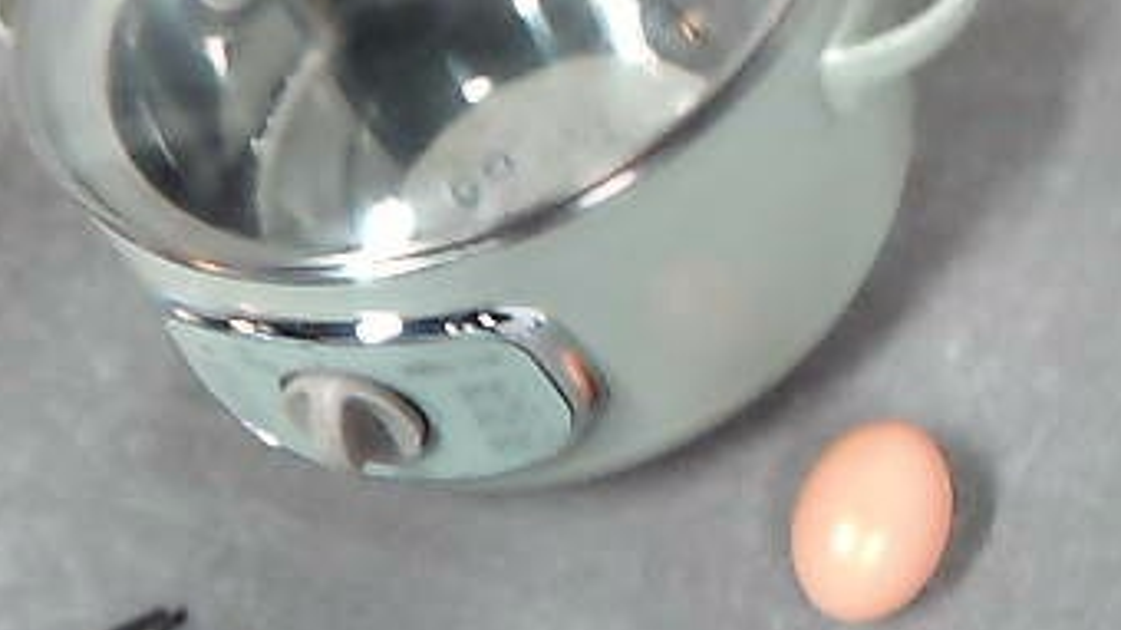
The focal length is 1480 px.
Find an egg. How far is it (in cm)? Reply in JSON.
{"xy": [872, 526], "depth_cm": 39.9}
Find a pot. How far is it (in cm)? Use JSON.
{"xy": [525, 136], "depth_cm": 51.1}
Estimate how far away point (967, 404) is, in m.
0.454
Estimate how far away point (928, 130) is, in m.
0.510
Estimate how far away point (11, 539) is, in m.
0.506
